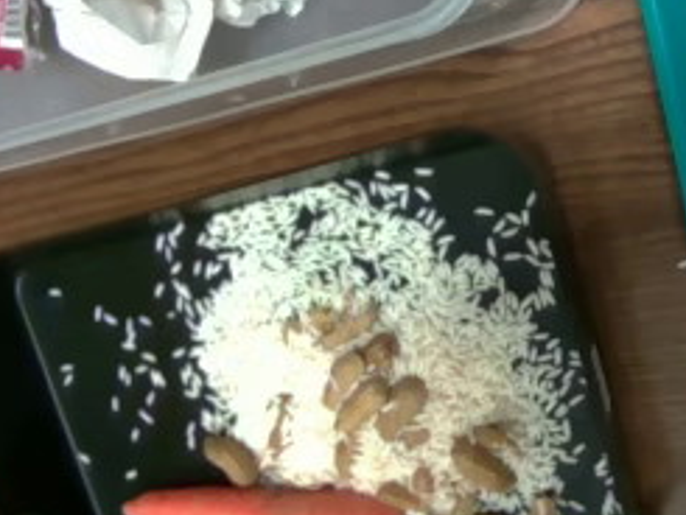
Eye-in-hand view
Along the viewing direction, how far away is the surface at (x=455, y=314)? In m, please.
0.324 m

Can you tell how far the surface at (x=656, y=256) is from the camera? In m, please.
0.288 m

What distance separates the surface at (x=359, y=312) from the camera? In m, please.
0.340 m

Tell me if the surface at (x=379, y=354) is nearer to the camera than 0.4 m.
Yes

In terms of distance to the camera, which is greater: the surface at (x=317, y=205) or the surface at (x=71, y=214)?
The surface at (x=71, y=214)

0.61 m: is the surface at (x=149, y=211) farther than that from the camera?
No

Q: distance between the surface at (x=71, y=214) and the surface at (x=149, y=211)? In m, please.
0.043 m

